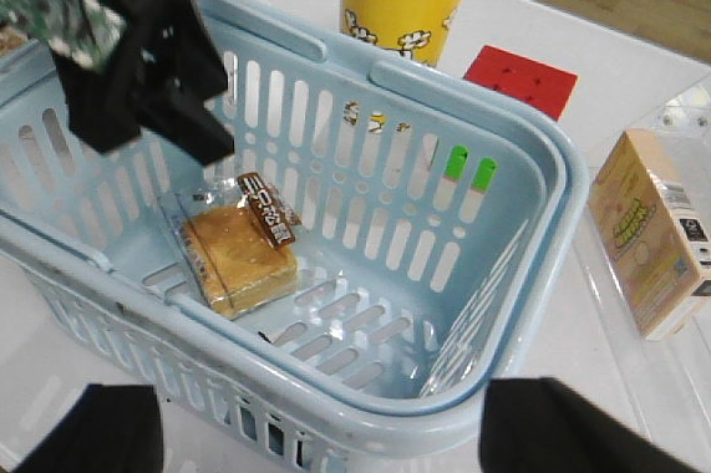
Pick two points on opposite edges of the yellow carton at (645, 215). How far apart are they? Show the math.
Actual span ≈ 15.4 cm
Edges: (615, 148), (690, 315)
Span in the image = sqrt((690 - 615)^2 + (315 - 148)^2) = 183 px
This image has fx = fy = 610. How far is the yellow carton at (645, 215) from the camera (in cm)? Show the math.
Depth = focal length * actual span / span in the image = 610 * 15.4 / 183 = 51.3 cm
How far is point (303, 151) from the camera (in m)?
0.44
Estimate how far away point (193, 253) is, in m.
0.44
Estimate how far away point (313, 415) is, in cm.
23.7
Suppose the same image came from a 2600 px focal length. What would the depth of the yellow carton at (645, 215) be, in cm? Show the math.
Depth = focal length * actual span / span in the image = 2600 * 15.4 / 183 = 218.8 cm
